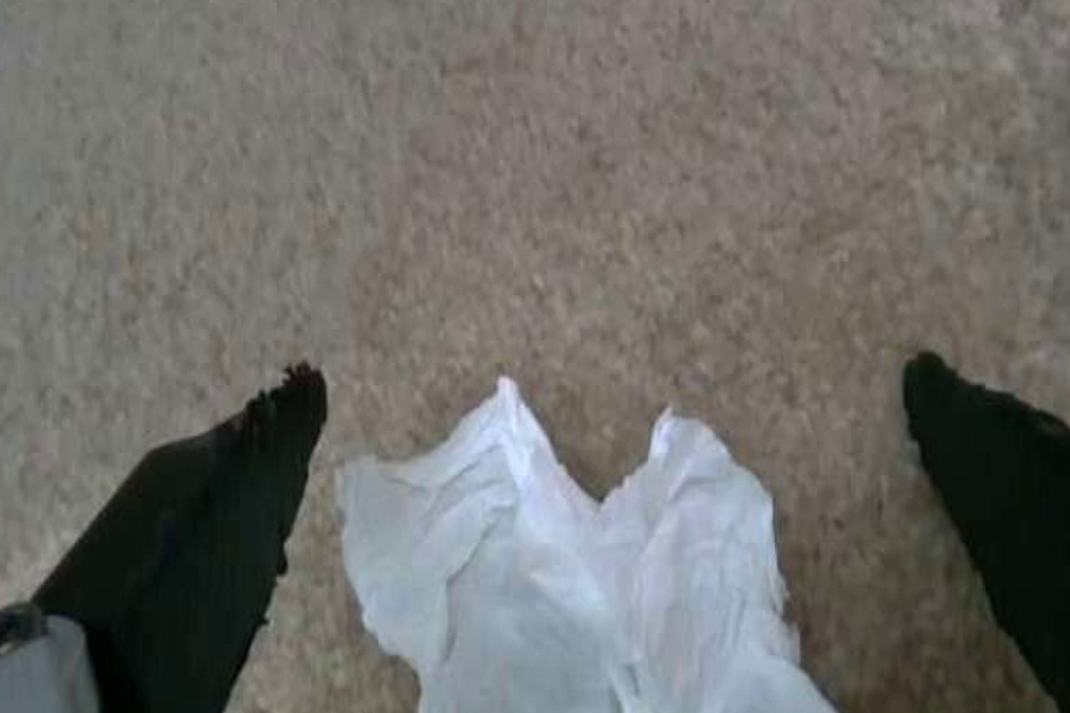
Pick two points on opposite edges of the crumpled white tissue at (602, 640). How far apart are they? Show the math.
True size ≈ 6.7 cm
Edge pixels: (421, 695), (785, 585)
Size in the image = √((785 - 421)² + (695 - 585)²) = 380 px
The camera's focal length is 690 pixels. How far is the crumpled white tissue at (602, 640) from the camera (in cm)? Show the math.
Depth = focal length · true size / size in the image = 690 · 6.7 / 380 = 12.2 cm
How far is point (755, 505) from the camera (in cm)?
12.0
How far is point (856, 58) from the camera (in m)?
0.136
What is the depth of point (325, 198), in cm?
17.0
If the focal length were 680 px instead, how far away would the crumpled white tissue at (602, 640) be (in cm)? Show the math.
Depth = focal length · true size / size in the image = 680 · 6.7 / 380 = 12.0 cm
